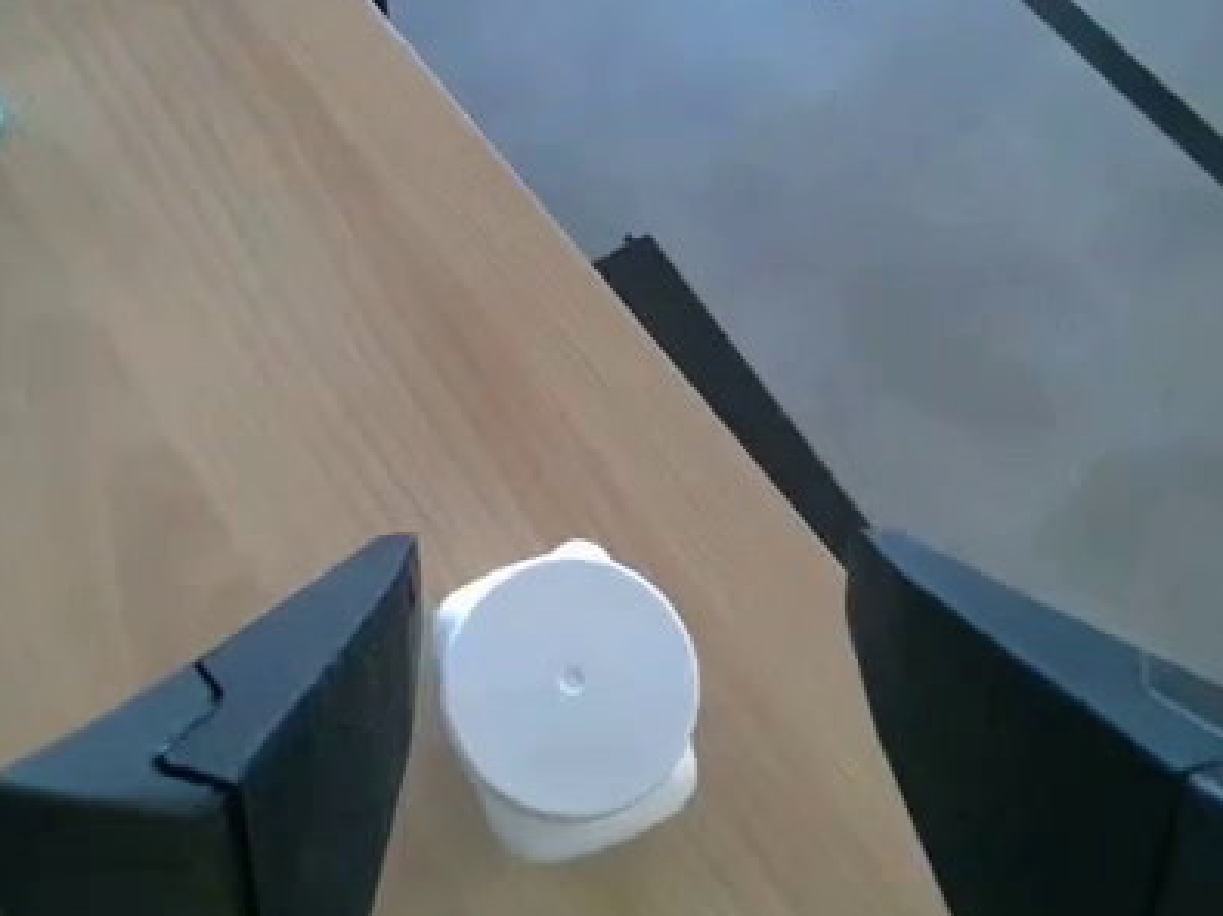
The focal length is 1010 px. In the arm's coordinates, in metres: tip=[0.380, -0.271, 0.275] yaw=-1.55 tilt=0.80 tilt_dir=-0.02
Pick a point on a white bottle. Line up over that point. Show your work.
White bottle: at (558, 632)
Where the gripper would land: (610, 659)
Offset right in the image ~ -0.008 m
Offset up in the image ~ 0.004 m
Image right, in the arm's axes = (cos(yaw), sin(yaw)) = (cos(-1.55), sin(-1.55)) = (0.021, -1.000)
Image up, in the arm's axes = (-sin(yaw), cos(yaw)) = (1.000, 0.021)
Move = offset right * image right + offset up * image up = -0.008 * (0.021, -1.000) + 0.004 * (1.000, 0.021) = (0.004, 0.008) m
Goal = tip + move = (0.380, -0.271) + (0.004, 0.008) = (0.384, -0.263) m
Length of the move = sqrt(0.004**2 + 0.008**2) = 0.009 m
Lined up before moving (within 0.02 m)? 0.009 < 0.02, so yes
